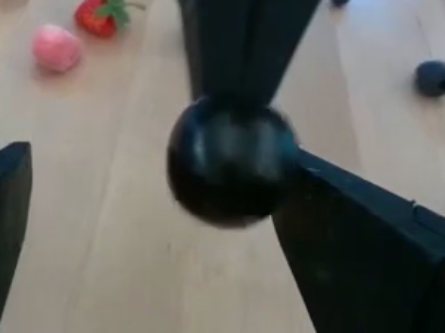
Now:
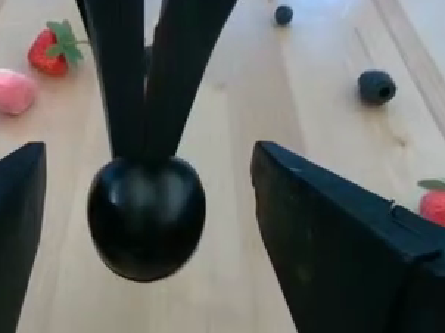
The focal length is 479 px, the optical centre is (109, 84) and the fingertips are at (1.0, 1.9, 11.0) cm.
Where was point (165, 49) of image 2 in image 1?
out of view
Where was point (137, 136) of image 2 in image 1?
[233, 75]
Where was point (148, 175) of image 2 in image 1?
[237, 122]
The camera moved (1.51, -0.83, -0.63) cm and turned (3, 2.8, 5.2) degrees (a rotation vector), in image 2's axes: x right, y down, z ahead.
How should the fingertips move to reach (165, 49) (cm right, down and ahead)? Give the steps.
Match in image 1: out of view, so can't triangulate
Depth: about 11.9 cm
Right of the camera = (x - centre x) * depth / focal length = (165 - 109) * 11.9 / 479 = 1.4 cm
Down from the camera = (y - centre y) * depth / focal length = (49 - 84) * 11.9 / 479 = -0.9 cm
From the fingertips = (right, down, depth) - fingertips = (1.4, -0.9, 11.9) - (1.0, 1.9, 11.0) = (0.4, -2.8, 0.9) cm
If I closed now, would that point be between the fingertips? no
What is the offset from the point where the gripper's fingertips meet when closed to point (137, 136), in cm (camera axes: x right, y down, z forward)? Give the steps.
Match in image 1: (233, 75)
Lens distortion: small
Without the rotation = (233, 75) rotated by (-3, -2.8, -5.2) degrees = (208, 90)
Disparity in x = 208 - 137 = 71 px
Pixels from centre = 208 - 109 = 99 px
Depth = (focal length * move right - pixels from centre * move ahead) / disparity = (479 * 1.51 - 99 * (-0.63)) / 71 = (723.29 - (-62.37)) / 71 = 785.66 / 71 = 11.1 cm
Right of the camera = (x - centre x) * depth / focal length = (137 - 109) * 11.1 / 479 = 0.6 cm
Down from the camera = (y - centre y) * depth / focal length = (136 - 84) * 11.1 / 479 = 1.2 cm
From the fingertips = (right, down, depth) - fingertips = (0.6, 1.2, 11.1) - (1.0, 1.9, 11.0) = (-0.4, -0.7, 0.1) cm
If I closed now, would that point be between the fingertips? yes
